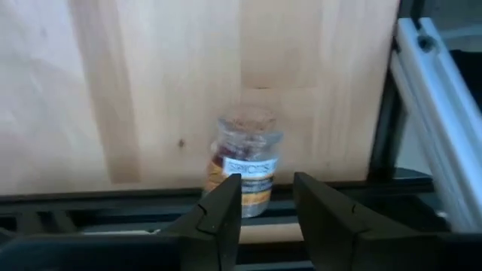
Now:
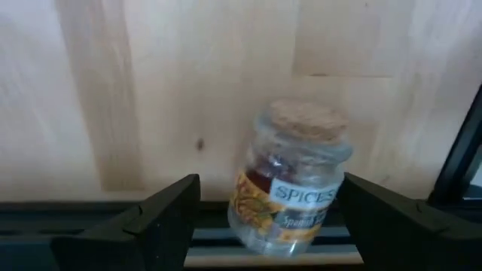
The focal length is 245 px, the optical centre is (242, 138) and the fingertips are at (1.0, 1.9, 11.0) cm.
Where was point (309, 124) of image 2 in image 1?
[247, 119]
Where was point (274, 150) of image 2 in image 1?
[228, 140]
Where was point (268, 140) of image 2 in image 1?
[224, 134]
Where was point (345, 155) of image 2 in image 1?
[276, 138]
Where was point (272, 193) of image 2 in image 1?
[226, 168]
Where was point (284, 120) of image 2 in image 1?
[231, 119]
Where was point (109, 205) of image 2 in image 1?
[116, 193]
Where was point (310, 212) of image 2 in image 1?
[259, 180]
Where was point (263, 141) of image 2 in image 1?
[221, 135]
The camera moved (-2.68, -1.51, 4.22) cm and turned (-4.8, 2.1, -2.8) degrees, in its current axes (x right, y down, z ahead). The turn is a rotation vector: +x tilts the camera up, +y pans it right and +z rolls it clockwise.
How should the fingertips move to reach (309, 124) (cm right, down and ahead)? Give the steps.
Match in image 1: (247, 119)
Lens distortion: small
With the camera's turn undone = (247, 119) rotated by (4.8, -2.1, 2.8) degrees = (239, 98)
Parallax in x = 239 - 309 = -70 px
Pixels from centre = 239 - 242 = -3 px
Depth = (focal length * move right - pixels from centre * move ahead) / parallax = (245 * (-2.68) - (-3) * 4.22) / (-70) = (-656.6 - (-12.66)) / (-70) = -643.94 / (-70) = 9.2 cm
Right of the camera = (x - centre x) * depth / focal length = (309 - 242) * 9.2 / 245 = 2.5 cm
Down from the camera = (y - centre y) * depth / focal length = (124 - 138) * 9.2 / 245 = -0.5 cm
Offset = (right, down, depth) - fingertips = (2.5, -0.5, 9.2) - (1.0, 1.9, 11.0) = (1.5, -2.4, -1.8) cm
Between the fingers? no
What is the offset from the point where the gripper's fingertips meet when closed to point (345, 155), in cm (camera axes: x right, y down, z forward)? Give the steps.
Match in image 1: (276, 138)
Lens distortion: small
With the camera's turn undone = (276, 138) rotated by (4.8, -2.1, 2.8) degrees = (267, 119)
Parallax in x = 267 - 345 = -78 px
Pixels from centre = 267 - 242 = 25 px
Depth = (focal length * move right - pixels from centre * move ahead) / parallax = (245 * (-2.68) - 25 * 4.22) / (-78) = (-656.6 - 105.5) / (-78) = -762.1 / (-78) = 9.8 cm
Right of the camera = (x - centre x) * depth / focal length = (345 - 242) * 9.8 / 245 = 4.1 cm
Down from the camera = (y - centre y) * depth / focal length = (155 - 138) * 9.8 / 245 = 0.7 cm
Offset = (right, down, depth) - fingertips = (4.1, 0.7, 9.8) - (1.0, 1.9, 11.0) = (3.1, -1.2, -1.2) cm
Between the fingers? maybe
